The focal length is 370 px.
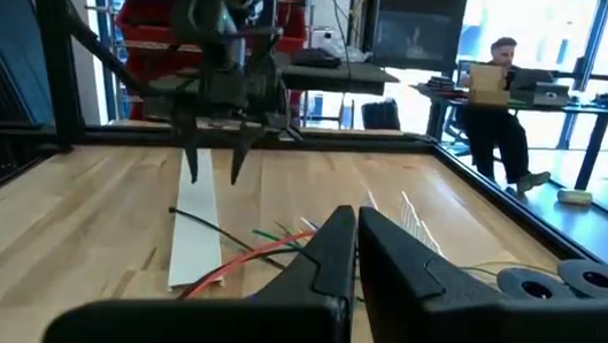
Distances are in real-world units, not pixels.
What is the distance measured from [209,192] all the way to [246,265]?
0.19 meters

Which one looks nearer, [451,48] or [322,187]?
[322,187]

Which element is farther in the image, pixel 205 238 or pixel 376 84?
pixel 376 84

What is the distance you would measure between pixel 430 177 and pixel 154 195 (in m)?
0.46

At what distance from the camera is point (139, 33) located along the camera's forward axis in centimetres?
236.8

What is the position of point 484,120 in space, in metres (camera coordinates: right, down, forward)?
(1.326, -0.376, 2.662)

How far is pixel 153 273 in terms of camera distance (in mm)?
381

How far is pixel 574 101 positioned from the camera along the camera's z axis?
7.921 ft

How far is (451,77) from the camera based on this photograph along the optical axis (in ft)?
10.19

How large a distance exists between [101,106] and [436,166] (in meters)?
3.08

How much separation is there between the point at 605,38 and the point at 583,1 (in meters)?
0.42

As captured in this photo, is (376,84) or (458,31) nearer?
(376,84)

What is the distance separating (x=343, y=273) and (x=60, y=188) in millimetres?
602

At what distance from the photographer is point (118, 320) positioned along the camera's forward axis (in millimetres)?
35

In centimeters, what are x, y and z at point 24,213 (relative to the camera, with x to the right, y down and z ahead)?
(-34.5, 5.2, 47.8)

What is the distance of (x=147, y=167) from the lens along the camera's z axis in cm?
63.9

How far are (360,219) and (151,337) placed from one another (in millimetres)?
66

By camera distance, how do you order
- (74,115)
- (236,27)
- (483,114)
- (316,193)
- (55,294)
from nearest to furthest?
1. (55,294)
2. (236,27)
3. (316,193)
4. (74,115)
5. (483,114)

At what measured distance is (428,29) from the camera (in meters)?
3.06

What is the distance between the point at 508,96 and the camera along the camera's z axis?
2254mm

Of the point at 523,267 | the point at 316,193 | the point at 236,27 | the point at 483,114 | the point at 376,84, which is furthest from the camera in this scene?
the point at 483,114

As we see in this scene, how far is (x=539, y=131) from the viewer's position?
3404 millimetres

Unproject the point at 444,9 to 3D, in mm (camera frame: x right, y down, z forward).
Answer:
(1171, -1348, 3011)
